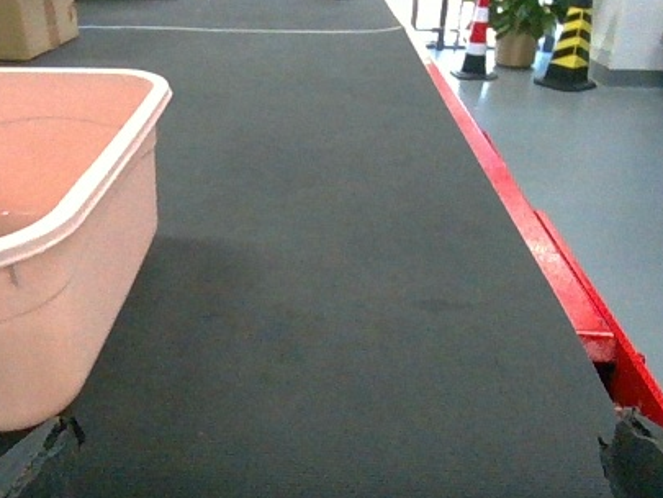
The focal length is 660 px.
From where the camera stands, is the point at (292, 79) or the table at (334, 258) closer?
the table at (334, 258)
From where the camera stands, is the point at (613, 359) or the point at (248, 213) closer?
the point at (613, 359)
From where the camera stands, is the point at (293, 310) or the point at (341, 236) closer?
the point at (293, 310)
